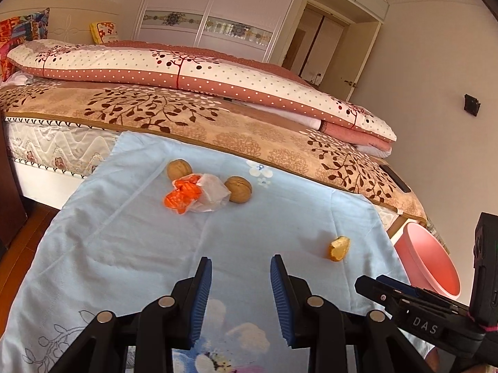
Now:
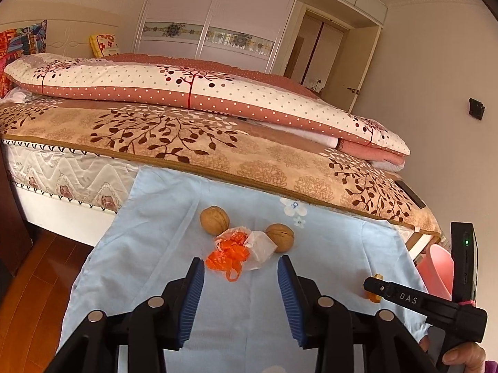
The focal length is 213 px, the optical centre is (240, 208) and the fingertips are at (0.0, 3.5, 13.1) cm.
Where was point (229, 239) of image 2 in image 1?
[184, 179]
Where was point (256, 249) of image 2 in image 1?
[206, 188]
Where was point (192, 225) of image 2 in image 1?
[160, 176]
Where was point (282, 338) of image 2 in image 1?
[224, 274]
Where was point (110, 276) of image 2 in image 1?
[83, 208]
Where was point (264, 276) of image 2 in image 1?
[217, 219]
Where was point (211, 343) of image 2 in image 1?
[154, 267]
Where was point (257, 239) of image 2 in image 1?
[209, 180]
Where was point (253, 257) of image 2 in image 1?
[205, 197]
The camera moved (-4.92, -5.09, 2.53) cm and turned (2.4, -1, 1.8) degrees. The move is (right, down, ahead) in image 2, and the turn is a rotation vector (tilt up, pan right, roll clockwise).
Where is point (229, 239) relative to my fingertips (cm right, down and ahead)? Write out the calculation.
Match in image 1: (184, 179)
Lens distortion: small
Without the rotation = (184, 179) rotated by (-2.4, 1, -1.8) degrees = (187, 190)
Parallax in y = 190 - 239 = -49 px
Pixels from centre = 190 - 208 = -18 px
Depth = (focal length · move down - pixels from centre · move ahead) / parallax = (213 · (-5.09) - (-18) · 2.53) / (-49) = (-1084.17 - (-45.54)) / (-49) = -1038.63 / (-49) = 21.2 cm
Right of the camera = (x - centre x) · depth / focal length = (229 - 240) · 21.2 / 213 = -1.1 cm
Down from the camera = (y - centre y) · depth / focal length = (239 - 208) · 21.2 / 213 = 3.1 cm
Offset = (right, down, depth) - fingertips = (-1.1, 3.1, 21.2) - (0.0, 3.5, 13.1) = (-1.1, -0.4, 8.1) cm
Between the fingers? no
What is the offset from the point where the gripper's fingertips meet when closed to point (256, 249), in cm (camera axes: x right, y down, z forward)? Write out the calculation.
Match in image 1: (206, 188)
Lens distortion: small
Without the rotation = (206, 188) rotated by (-2.4, 1, -1.8) degrees = (209, 198)
Parallax in y = 198 - 249 = -51 px
Pixels from centre = 198 - 208 = -10 px
Depth = (focal length · move down - pixels from centre · move ahead) / parallax = (213 · (-5.09) - (-10) · 2.53) / (-51) = (-1084.17 - (-25.3)) / (-51) = -1058.87 / (-51) = 20.8 cm
Right of the camera = (x - centre x) · depth / focal length = (256 - 240) · 20.8 / 213 = 1.6 cm
Down from the camera = (y - centre y) · depth / focal length = (249 - 208) · 20.8 / 213 = 4.0 cm
Offset = (right, down, depth) - fingertips = (1.6, 4.0, 20.8) - (0.0, 3.5, 13.1) = (1.6, 0.5, 7.7) cm
Between the fingers? no
